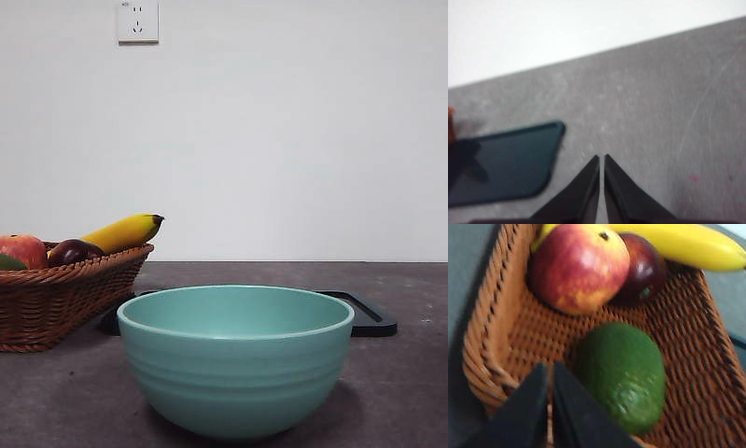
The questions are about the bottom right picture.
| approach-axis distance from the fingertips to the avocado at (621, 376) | 9 cm |
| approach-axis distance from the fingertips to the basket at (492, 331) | 7 cm |
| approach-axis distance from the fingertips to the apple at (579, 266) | 16 cm |
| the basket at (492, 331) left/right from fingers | left 3 cm |
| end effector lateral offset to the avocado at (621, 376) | right 4 cm |
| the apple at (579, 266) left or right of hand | right |
